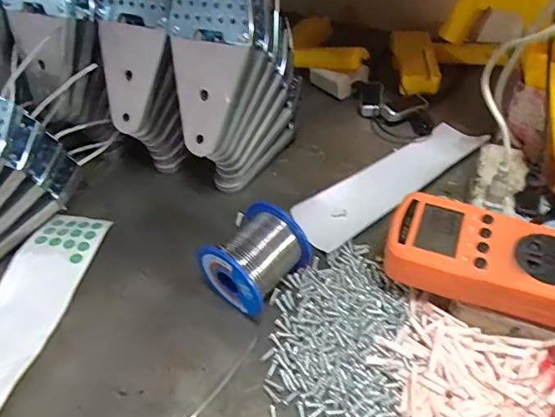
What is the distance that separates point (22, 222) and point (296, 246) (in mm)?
241

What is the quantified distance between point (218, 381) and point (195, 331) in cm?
4.5

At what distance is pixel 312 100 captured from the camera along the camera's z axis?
0.542m

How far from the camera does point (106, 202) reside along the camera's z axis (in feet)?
1.487

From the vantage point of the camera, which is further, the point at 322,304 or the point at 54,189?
the point at 54,189

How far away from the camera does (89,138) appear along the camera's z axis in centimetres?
44.8

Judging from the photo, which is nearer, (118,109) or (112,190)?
(118,109)

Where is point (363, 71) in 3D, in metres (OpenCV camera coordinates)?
(0.099, -0.159, 0.530)

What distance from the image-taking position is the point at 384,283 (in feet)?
1.180

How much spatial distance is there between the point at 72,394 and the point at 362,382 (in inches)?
7.83

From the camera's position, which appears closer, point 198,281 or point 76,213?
point 198,281

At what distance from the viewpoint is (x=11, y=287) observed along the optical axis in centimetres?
37.7

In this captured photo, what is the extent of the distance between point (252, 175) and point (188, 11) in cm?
16.5

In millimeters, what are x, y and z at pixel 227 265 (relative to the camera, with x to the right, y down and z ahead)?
(-35, 40, 324)

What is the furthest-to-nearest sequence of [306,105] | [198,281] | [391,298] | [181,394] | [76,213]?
1. [306,105]
2. [76,213]
3. [198,281]
4. [391,298]
5. [181,394]

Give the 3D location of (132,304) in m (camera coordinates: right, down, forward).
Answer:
(-0.117, 0.077, 0.373)

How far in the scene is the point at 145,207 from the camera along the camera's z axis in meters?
0.466

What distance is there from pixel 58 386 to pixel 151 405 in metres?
0.069

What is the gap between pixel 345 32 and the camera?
624 mm

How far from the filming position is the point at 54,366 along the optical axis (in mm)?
333

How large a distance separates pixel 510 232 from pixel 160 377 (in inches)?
10.34

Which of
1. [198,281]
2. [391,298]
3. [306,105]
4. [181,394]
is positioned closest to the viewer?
[181,394]

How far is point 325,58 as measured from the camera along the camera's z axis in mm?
536
